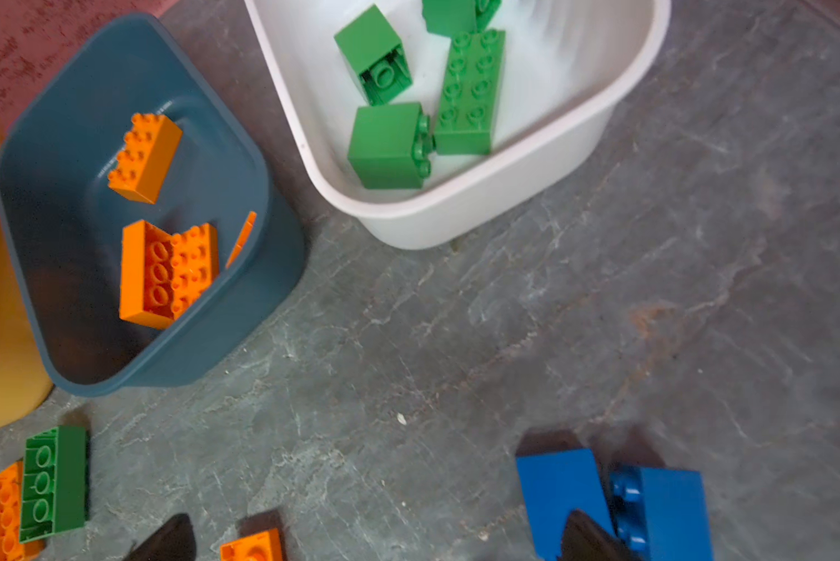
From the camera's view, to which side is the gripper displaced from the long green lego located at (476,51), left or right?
left

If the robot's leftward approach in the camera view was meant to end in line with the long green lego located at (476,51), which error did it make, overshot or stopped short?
overshot

